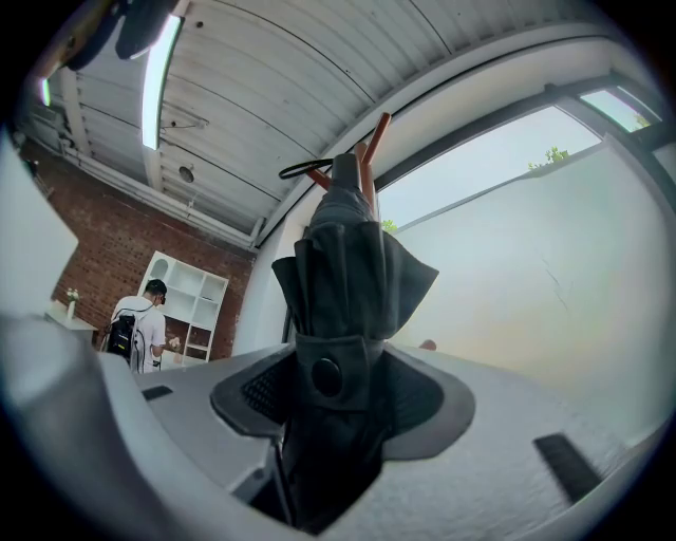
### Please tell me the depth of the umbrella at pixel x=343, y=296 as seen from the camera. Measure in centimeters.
It's about 8.2 centimeters away.

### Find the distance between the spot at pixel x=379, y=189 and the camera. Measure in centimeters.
Close to 124.2 centimeters.

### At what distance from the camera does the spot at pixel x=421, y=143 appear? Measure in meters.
Roughly 0.911 meters from the viewpoint.

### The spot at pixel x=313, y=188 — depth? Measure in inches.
I'd say 58.4 inches.

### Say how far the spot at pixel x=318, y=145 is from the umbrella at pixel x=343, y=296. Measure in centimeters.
My estimate is 169.9 centimeters.

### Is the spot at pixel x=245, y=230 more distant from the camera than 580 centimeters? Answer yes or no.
No

